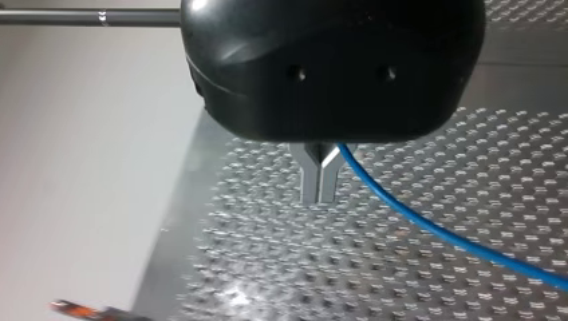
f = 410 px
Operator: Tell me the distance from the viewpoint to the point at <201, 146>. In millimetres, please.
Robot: 488 mm
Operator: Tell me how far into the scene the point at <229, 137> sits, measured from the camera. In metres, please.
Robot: 0.487 m
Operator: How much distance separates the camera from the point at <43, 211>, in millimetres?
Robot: 498 mm
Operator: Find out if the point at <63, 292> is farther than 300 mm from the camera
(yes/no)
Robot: yes
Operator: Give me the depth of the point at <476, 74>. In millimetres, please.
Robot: 465 mm
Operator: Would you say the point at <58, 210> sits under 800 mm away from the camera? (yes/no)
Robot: yes
